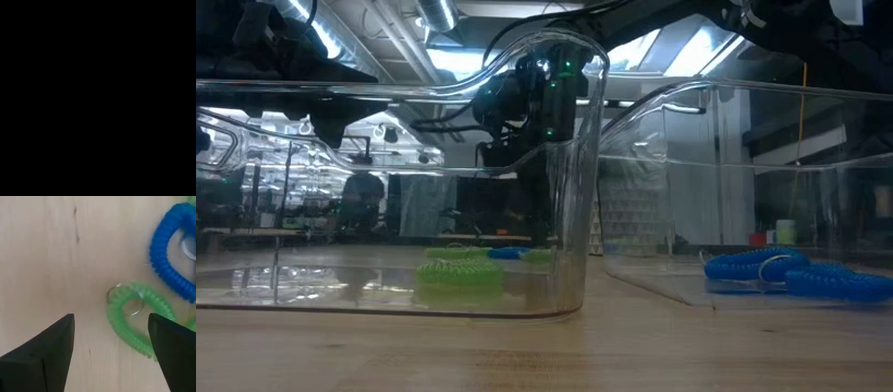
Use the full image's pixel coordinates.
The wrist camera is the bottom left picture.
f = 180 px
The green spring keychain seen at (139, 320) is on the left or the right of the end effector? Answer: right
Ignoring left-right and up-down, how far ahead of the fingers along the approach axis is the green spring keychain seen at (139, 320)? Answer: 1.5 centimetres
